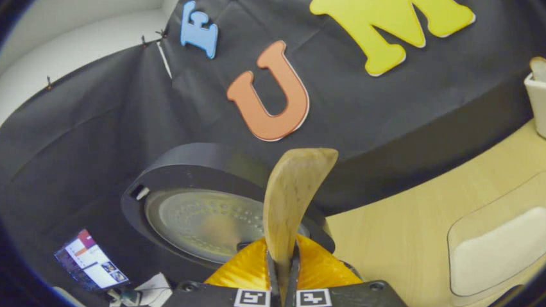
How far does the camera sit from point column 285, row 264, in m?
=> It's about 0.102 m away.
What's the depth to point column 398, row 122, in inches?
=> Around 19.4 in.
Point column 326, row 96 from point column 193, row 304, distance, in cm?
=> Roughly 62.1 cm in a straight line.
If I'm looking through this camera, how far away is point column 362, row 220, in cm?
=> Depth: 55.2 cm.
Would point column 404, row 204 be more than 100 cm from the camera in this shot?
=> No.
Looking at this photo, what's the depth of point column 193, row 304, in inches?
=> About 2.2 in.
